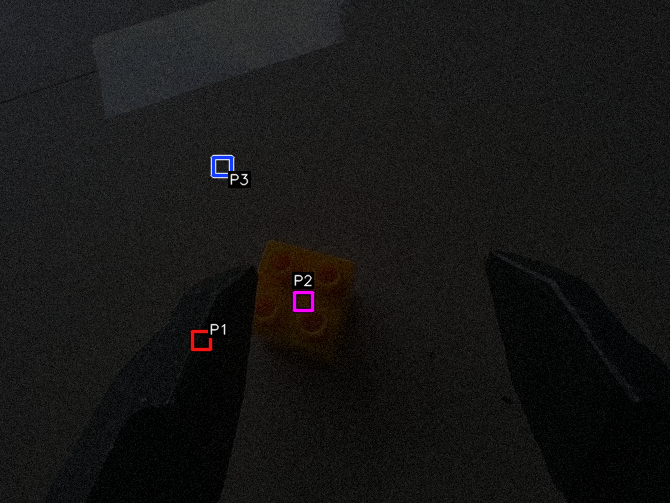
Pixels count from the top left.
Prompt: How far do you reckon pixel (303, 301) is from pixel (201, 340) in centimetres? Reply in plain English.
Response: ~6.6 cm

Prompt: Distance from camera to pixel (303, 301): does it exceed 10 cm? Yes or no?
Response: yes

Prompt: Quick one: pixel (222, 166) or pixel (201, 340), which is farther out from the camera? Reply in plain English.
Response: Pixel (222, 166) is the more distant one.

